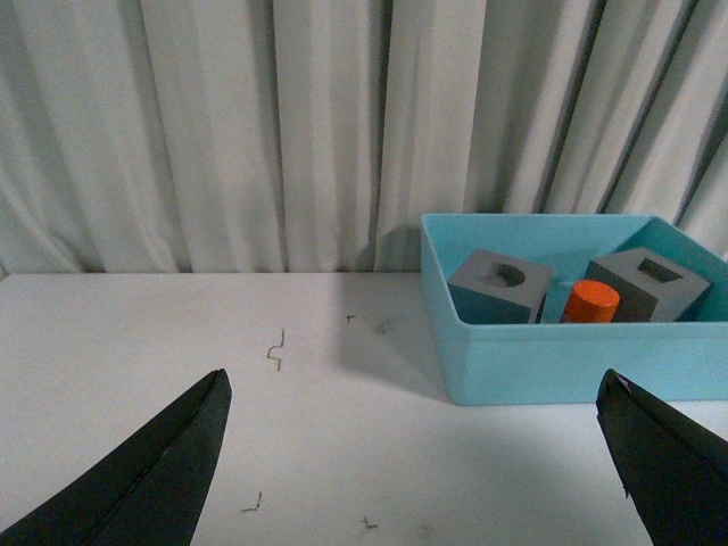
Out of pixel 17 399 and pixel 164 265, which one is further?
pixel 164 265

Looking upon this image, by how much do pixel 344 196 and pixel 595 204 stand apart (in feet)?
1.089

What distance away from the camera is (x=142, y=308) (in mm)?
564

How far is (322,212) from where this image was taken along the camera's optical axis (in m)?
0.585

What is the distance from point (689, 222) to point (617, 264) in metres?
0.214

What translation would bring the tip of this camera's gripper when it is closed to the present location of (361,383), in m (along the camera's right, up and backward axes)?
(-0.012, -0.085, -0.362)

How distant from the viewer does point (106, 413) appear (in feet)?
1.406

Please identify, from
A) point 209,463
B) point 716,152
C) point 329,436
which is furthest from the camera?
point 716,152

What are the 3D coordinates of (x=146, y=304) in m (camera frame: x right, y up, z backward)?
(-0.276, -0.031, -0.574)

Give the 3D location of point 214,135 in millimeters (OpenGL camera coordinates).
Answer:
(-171, 164, -517)

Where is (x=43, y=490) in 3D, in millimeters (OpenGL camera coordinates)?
(-256, -169, -360)

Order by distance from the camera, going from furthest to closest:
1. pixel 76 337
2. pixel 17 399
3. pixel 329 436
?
pixel 76 337
pixel 17 399
pixel 329 436

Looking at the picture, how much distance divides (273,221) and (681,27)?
0.515 metres

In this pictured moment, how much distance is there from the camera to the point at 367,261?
0.639 metres

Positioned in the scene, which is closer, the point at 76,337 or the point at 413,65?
the point at 413,65

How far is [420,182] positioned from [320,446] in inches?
13.00

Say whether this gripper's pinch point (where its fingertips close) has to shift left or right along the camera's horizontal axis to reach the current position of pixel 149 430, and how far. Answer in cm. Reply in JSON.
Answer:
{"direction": "left", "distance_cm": 4.6}

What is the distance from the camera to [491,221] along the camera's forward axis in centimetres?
57.9

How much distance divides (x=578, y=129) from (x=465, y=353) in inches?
13.00

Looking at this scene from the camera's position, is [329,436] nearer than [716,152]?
Yes

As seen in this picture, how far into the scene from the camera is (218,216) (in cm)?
58.0

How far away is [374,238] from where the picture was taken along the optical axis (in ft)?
2.020

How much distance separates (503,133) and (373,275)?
249 mm

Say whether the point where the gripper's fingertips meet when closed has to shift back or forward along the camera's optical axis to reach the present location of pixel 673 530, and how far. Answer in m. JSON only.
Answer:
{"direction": "back", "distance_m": 0.022}

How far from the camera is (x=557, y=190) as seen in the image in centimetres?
58.6

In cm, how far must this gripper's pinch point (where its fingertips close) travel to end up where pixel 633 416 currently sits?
4.6

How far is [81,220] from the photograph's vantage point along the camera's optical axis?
1.915ft
